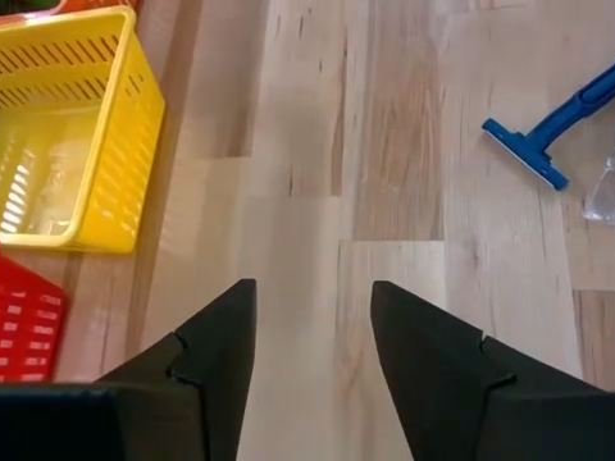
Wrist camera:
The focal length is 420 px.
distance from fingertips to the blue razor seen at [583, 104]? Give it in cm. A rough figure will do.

14 centimetres

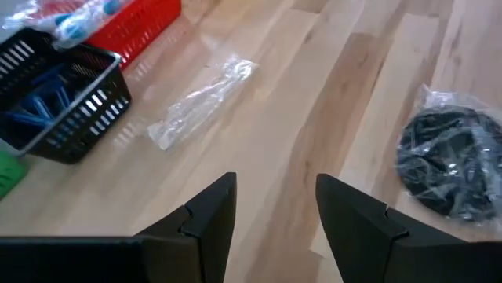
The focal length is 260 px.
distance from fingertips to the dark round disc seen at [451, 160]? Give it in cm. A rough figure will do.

14 centimetres

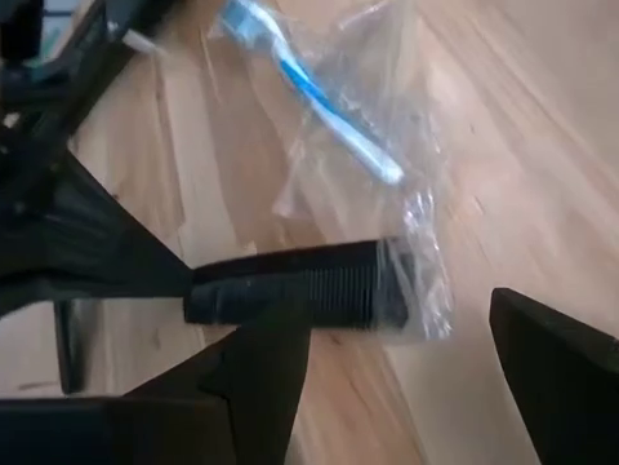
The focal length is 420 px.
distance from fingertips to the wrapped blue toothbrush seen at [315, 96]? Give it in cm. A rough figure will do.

11 centimetres

